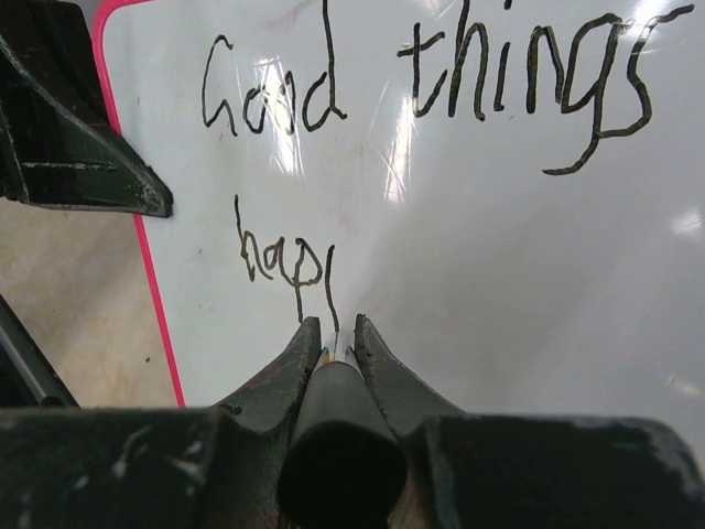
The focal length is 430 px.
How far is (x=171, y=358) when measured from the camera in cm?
27.5

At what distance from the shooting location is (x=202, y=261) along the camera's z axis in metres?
0.233

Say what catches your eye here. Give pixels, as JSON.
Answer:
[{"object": "black marker", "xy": [336, 424]}]

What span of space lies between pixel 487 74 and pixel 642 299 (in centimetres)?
9.1

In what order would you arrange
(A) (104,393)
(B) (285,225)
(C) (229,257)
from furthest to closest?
1. (A) (104,393)
2. (C) (229,257)
3. (B) (285,225)

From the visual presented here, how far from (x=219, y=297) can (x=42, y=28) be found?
0.528 ft

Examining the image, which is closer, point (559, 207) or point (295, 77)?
point (559, 207)

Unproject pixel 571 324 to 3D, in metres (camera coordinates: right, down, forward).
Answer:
(0.080, 0.021, 0.157)

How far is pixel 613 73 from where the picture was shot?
12.6 centimetres

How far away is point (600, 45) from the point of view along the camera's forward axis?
125mm

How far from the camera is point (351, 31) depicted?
15.6 cm

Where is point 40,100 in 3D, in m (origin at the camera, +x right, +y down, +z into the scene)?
(-0.159, -0.085, 0.217)

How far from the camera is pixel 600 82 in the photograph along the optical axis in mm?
128

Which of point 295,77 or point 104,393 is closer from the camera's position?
point 295,77

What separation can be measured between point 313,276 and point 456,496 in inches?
6.66

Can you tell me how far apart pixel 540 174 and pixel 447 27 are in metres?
0.058

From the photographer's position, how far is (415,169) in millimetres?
163

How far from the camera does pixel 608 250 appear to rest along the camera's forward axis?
0.143 meters
